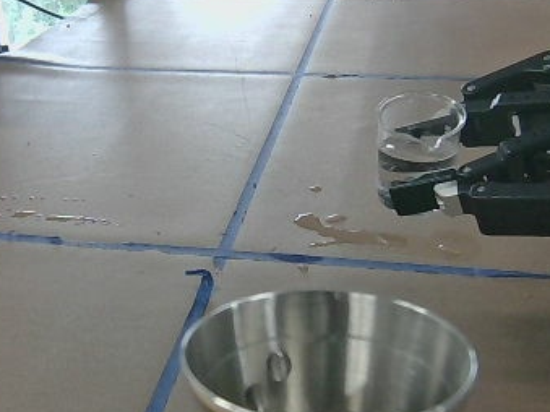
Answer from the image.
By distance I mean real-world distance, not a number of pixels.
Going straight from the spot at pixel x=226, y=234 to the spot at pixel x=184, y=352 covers 38.9 centimetres.
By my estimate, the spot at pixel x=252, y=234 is 59.2 centimetres from the camera.
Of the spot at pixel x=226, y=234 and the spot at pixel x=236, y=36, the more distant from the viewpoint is the spot at pixel x=236, y=36.
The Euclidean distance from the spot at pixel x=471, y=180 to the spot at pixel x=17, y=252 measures 35.8 centimetres.
